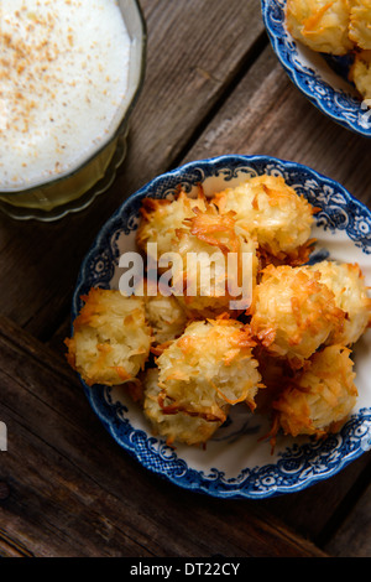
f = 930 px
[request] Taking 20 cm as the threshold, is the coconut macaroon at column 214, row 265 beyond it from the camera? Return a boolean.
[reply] true
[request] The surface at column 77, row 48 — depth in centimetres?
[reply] approximately 37.5 cm
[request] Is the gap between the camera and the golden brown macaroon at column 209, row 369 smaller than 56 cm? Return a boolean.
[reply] true
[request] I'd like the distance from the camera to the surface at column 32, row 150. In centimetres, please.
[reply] approximately 37.5 cm
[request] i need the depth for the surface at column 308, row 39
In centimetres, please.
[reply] approximately 41.9 cm
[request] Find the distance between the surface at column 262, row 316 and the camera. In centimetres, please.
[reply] approximately 38.8 cm
